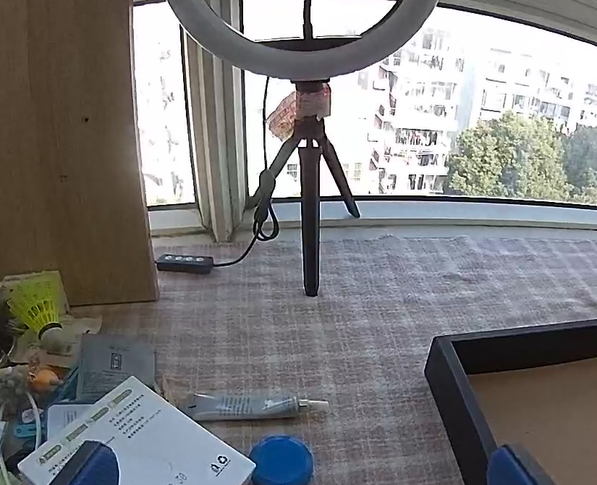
Query: How far into the scene is pixel (91, 316), counting from the camera? A rough figure will do. Answer in a sentence.
Result: From the viewpoint of this photo, pixel (91, 316) is 45 centimeters away.
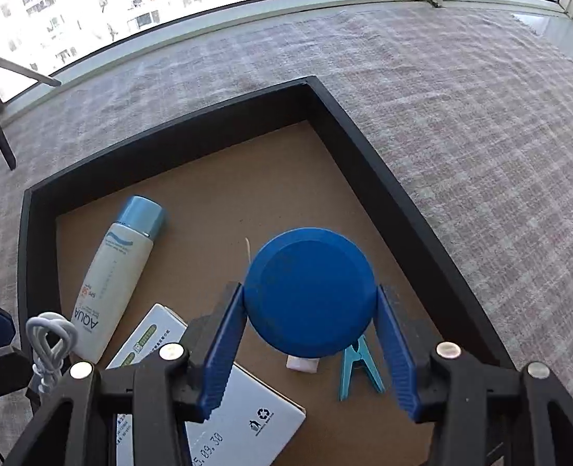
Query: How far into the scene is pixel (129, 233), counting from the camera? A rough figure will do. Answer in a sentence.
Result: From the viewpoint of this photo, pixel (129, 233) is 23 centimeters away.
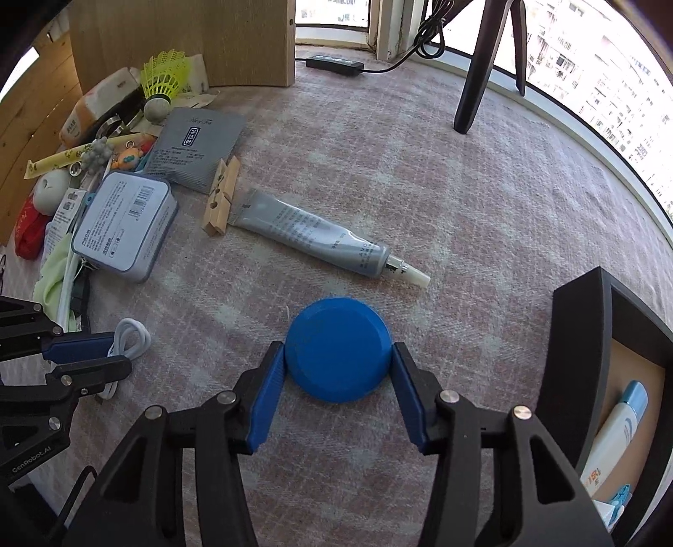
Query: How far into the scene is pixel (462, 258), counting from the camera? A rough figure will do. Answer in a sentence.
Result: From the viewpoint of this photo, pixel (462, 258) is 14 centimeters away.
